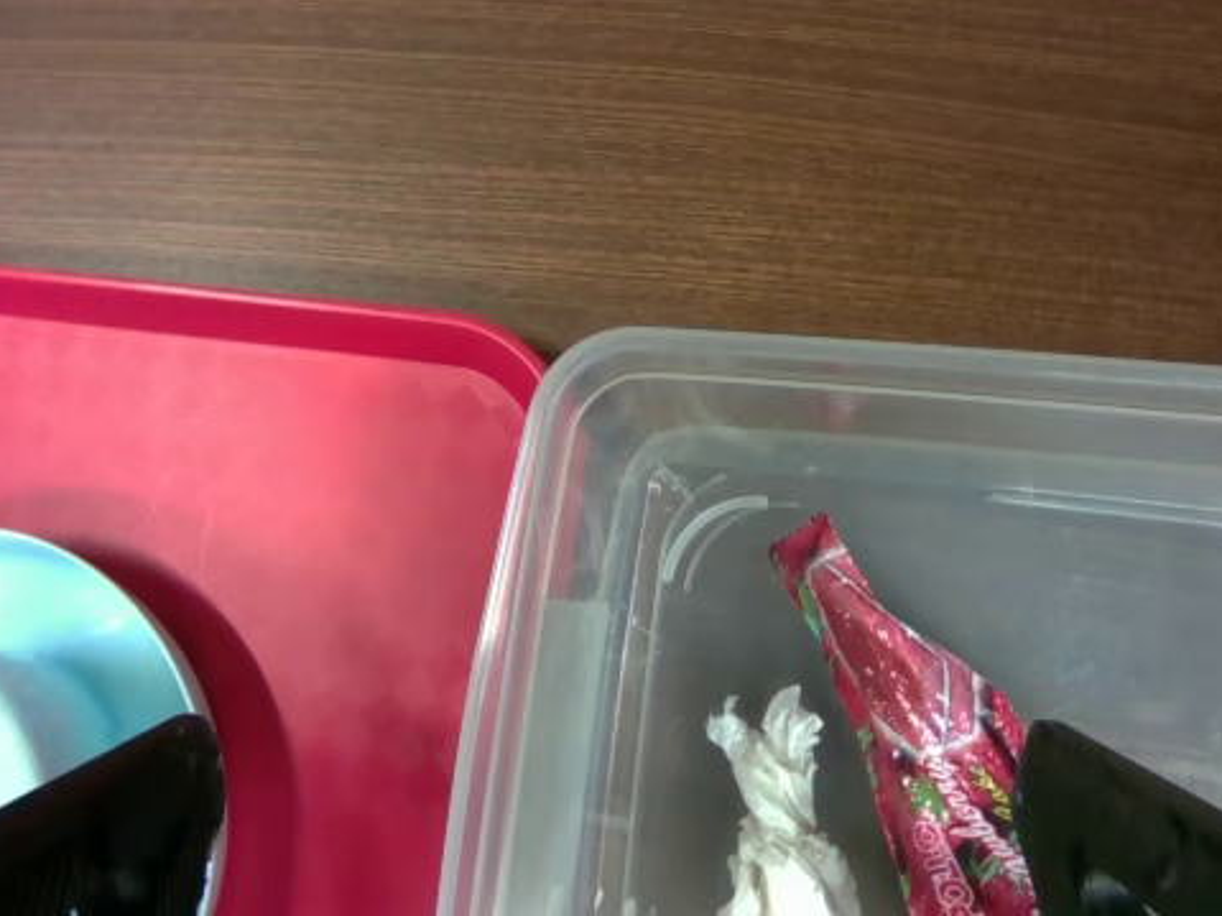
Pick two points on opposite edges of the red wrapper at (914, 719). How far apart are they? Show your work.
Physical size ≈ 3.8 cm
Opposite edges: (860, 741), (996, 688)
Apparent size = sqrt((996 - 860)^2 + (741 - 688)^2) = 146 px
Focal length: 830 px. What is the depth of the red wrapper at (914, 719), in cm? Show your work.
Distance from the camera = focal length * physical size / apparent size = 830 * 3.8 / 146 = 21.6 cm
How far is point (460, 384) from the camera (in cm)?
26.4
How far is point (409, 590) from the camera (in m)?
0.257
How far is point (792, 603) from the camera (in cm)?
23.9
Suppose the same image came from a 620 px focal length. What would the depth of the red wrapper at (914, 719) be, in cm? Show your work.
Distance from the camera = focal length * physical size / apparent size = 620 * 3.8 / 146 = 16.1 cm
